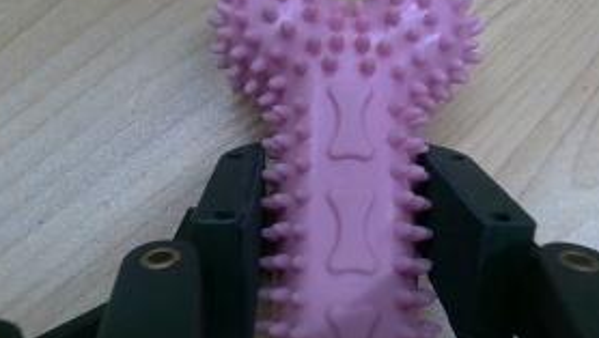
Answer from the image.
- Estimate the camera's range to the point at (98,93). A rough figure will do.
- 5 inches
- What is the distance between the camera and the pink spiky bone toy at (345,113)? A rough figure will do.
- 3 inches
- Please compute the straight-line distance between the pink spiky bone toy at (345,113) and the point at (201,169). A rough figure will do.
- 2 inches
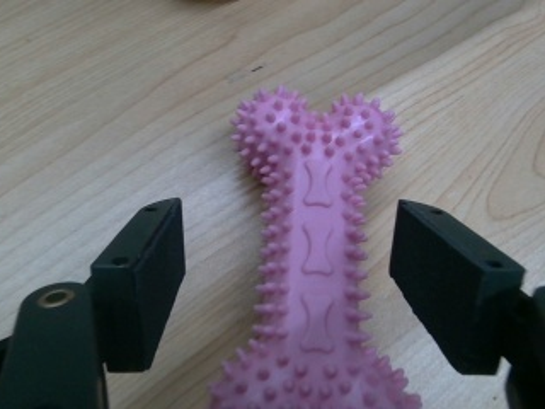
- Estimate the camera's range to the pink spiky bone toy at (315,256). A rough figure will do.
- 4 inches
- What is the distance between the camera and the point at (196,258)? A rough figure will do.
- 5 inches
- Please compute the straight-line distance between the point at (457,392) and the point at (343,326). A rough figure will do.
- 3 inches
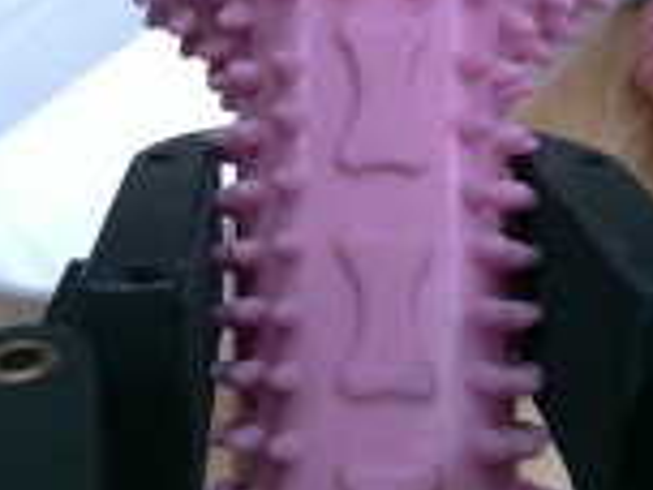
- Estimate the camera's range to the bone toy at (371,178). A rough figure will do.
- 3 inches
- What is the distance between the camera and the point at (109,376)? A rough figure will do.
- 3 inches
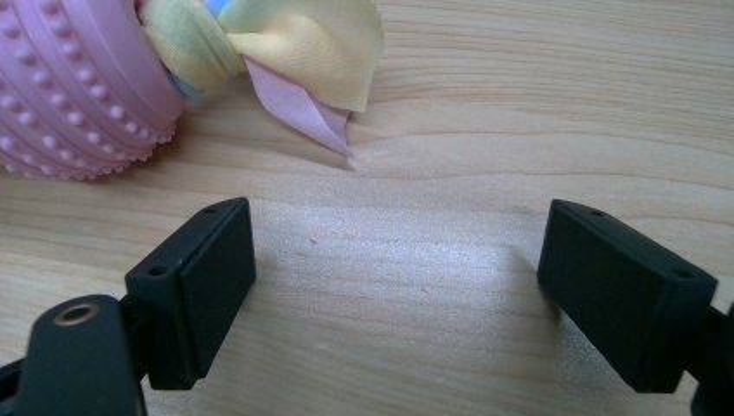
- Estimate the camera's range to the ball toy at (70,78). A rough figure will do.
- 3 inches
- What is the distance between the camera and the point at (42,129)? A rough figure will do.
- 3 inches
